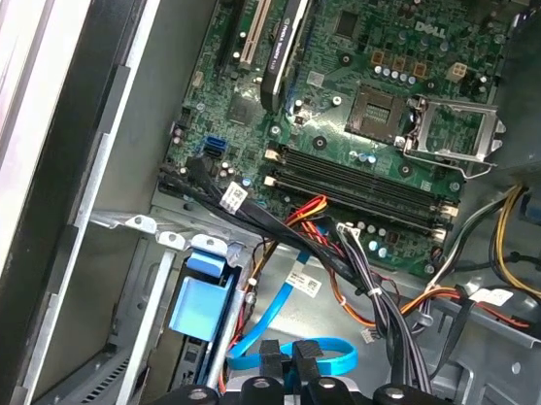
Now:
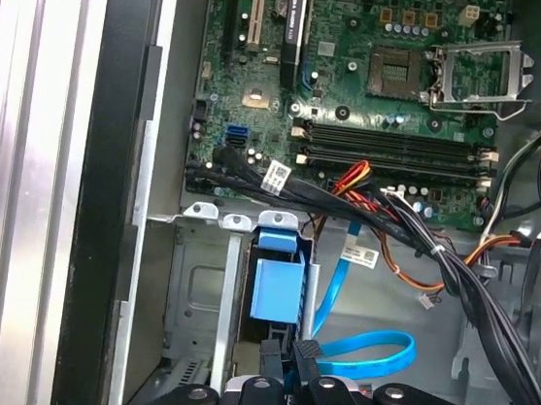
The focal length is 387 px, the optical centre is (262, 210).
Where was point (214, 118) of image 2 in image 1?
[197, 126]
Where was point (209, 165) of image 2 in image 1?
[183, 171]
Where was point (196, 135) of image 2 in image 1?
[176, 140]
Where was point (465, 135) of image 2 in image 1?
[433, 185]
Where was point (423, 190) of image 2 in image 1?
[381, 231]
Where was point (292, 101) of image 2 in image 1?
[274, 123]
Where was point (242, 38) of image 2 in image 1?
[236, 55]
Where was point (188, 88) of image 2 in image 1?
[178, 93]
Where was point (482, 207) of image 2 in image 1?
[434, 257]
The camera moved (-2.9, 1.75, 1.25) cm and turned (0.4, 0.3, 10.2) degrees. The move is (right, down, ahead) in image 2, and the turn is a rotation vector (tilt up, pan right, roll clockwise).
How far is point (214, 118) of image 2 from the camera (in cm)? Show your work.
Match in image 1: (197, 126)
Lens distortion: small
Without the rotation = (197, 126) rotated by (-0.4, -0.3, -10.2) degrees = (181, 142)
Shift in x = 181 - 214 = -33 px
Pixels from centre = 181 - 262 = -81 px
Depth = (focal length × move right - pixels from centre × move ahead) / shift = (387 × (-2.9) - (-81) × 1.25) / (-33) = (-1122.3 - (-101.25)) / (-33) = -1021.05 / (-33) = 30.9 cm
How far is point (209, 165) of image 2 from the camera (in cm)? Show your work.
Match in image 1: (183, 171)
Lens distortion: small
Without the rotation = (183, 171) rotated by (-0.4, -0.3, -10.2) degrees = (176, 188)
Shift in x = 176 - 209 = -33 px
Pixels from centre = 176 - 262 = -86 px
Depth = (focal length × move right - pixels from centre × move ahead) / shift = (387 × (-2.9) - (-86) × 1.25) / (-33) = (-1122.3 - (-107.5)) / (-33) = -1014.8 / (-33) = 30.8 cm
